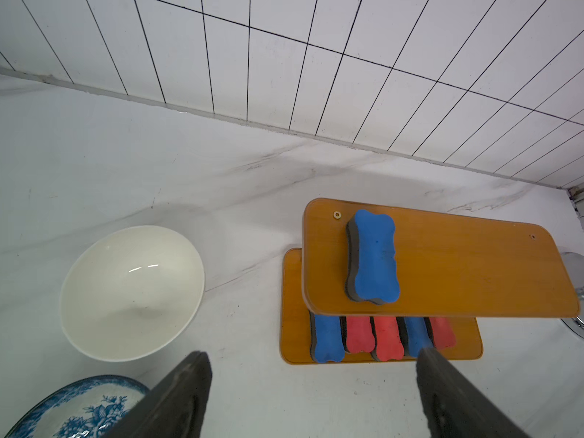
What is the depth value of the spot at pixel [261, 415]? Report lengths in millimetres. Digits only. 269
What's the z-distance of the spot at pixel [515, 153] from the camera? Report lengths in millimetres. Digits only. 482
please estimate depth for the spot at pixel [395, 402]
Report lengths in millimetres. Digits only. 297
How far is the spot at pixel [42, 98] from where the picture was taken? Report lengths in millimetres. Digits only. 371
